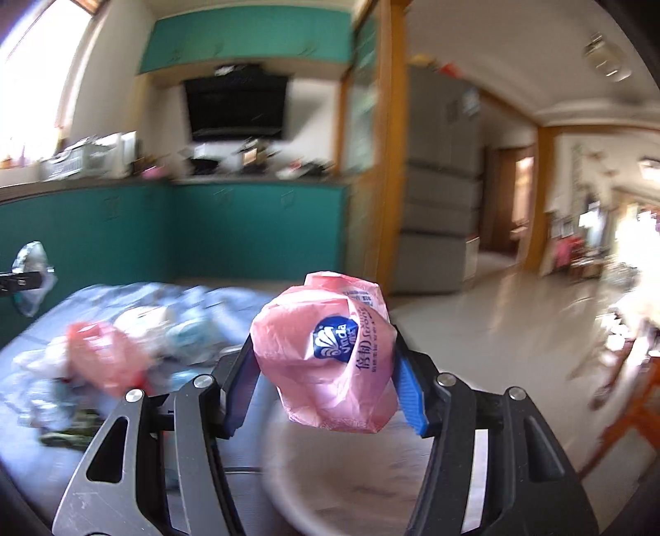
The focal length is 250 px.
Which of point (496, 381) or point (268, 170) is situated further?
point (268, 170)

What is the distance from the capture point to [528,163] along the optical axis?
3.137 m

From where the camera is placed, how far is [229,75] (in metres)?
1.475

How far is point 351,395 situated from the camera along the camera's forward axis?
0.091m

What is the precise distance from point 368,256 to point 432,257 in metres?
0.786

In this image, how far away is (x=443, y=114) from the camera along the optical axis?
60.29 inches

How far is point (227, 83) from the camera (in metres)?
1.501

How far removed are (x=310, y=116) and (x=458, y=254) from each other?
1791 millimetres

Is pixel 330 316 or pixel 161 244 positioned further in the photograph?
pixel 161 244

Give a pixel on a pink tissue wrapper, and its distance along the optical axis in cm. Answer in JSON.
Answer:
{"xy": [326, 359], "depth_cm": 9.5}

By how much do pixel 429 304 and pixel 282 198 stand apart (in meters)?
1.344

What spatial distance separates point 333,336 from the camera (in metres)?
0.096

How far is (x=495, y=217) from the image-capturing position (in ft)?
13.033

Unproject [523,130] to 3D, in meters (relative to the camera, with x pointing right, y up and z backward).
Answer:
(3.364, 2.344, -2.868)

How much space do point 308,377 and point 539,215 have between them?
4446 mm

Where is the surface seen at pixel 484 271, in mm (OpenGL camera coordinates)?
(2023, -56, -2823)

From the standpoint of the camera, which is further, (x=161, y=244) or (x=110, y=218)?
(x=161, y=244)

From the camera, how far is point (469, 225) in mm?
1824
